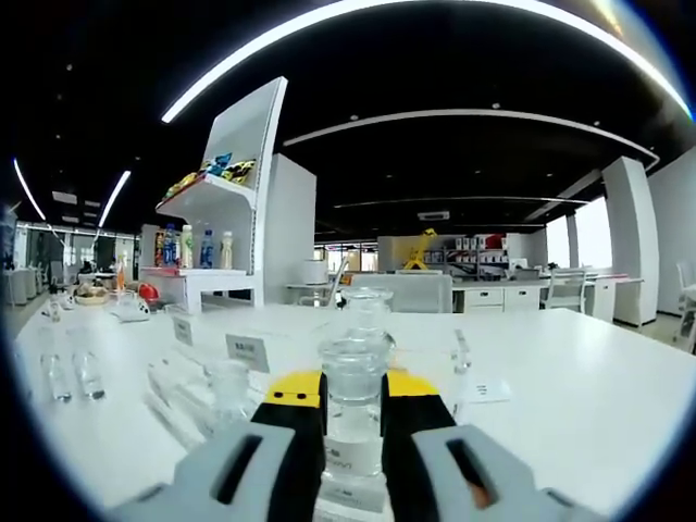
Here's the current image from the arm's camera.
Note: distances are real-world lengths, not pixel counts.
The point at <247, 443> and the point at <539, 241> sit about 6.75 m from each other.
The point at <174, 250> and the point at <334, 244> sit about 4.86 m from each other.
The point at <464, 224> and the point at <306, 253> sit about 4.45 m from each other.
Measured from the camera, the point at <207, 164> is 0.76 m away.
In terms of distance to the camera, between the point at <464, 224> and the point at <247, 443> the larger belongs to the point at <464, 224>.
